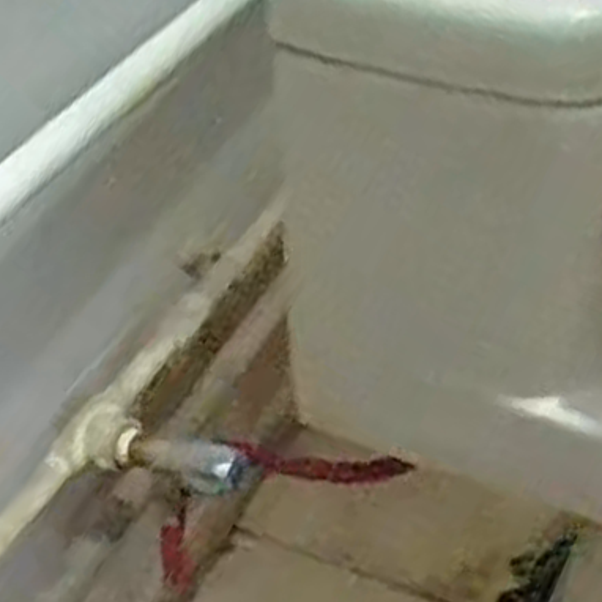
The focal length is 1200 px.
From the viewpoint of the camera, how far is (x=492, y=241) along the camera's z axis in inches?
23.01

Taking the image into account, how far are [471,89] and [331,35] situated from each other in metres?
0.068

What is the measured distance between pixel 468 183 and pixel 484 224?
2.6 centimetres

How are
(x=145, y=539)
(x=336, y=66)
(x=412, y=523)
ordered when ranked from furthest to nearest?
(x=412, y=523)
(x=145, y=539)
(x=336, y=66)

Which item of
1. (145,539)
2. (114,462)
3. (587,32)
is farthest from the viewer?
(145,539)

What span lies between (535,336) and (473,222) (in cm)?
7.0

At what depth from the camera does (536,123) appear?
52.0cm

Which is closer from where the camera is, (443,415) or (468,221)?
(468,221)

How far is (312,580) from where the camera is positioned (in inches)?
43.16

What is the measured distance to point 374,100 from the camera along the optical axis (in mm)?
552

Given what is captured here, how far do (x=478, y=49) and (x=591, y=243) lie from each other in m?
0.111

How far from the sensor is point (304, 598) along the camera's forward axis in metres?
1.090

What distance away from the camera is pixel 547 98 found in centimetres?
50.8

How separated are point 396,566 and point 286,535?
0.344ft

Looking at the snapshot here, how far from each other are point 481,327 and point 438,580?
0.513 meters

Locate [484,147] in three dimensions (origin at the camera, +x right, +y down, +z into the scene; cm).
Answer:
(8.4, -7.1, 54.3)

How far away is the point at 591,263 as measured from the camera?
0.562 metres

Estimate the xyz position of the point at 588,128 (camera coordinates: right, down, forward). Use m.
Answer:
(0.125, -0.075, 0.511)

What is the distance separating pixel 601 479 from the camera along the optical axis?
62.8 centimetres

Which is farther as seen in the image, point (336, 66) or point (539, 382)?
point (539, 382)

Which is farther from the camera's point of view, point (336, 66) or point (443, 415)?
point (443, 415)

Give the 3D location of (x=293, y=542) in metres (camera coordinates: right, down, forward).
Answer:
(-0.006, 0.219, 1.104)

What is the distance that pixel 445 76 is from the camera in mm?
522
